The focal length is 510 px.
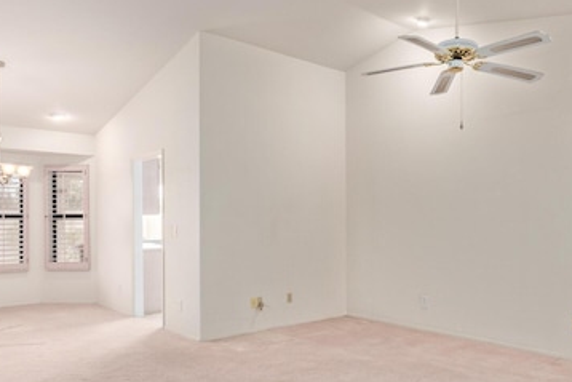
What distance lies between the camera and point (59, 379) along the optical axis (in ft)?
13.8

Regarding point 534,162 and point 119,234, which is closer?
point 534,162

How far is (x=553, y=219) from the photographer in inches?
186

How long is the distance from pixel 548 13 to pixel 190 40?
11.5 feet

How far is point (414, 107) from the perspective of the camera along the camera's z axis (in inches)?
236

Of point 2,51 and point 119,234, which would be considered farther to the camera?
point 119,234

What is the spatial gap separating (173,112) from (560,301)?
176 inches

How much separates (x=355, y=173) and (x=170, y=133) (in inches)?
92.2

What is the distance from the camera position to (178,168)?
5.80 m

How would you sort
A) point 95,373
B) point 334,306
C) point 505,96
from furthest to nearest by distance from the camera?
point 334,306 → point 505,96 → point 95,373

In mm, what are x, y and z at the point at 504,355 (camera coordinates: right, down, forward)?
(2079, 1571, 4696)

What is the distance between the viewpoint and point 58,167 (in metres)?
8.15

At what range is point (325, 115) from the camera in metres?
6.59

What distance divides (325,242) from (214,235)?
1.61 m

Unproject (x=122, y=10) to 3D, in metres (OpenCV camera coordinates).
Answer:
(-1.45, -1.59, 4.78)

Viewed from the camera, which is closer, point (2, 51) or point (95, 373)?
point (95, 373)

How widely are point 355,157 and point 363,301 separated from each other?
185 centimetres

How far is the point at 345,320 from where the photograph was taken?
6304mm

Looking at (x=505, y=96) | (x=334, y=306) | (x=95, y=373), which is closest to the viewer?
(x=95, y=373)

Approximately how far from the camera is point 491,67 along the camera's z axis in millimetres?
3590

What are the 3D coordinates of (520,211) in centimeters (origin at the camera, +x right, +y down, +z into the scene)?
(232, 21, 497)

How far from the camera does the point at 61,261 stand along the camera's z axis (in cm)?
804

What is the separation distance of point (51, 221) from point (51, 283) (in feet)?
3.18
